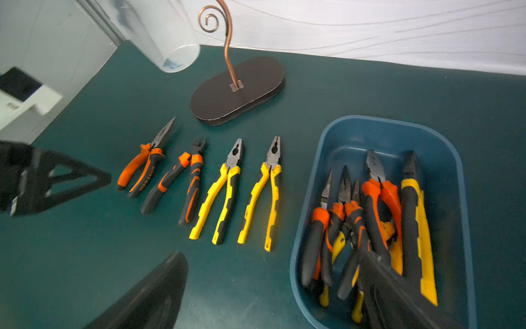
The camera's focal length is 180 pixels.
Which border of the image, right or left, is nearer to the blue storage box at (355, 134)?
A. right
B. left
Answer: A.
For the quickest grab of the blue storage box at (355, 134), should the gripper parked at the right or left edge of the picture be used?
A. right
B. left
Answer: A.
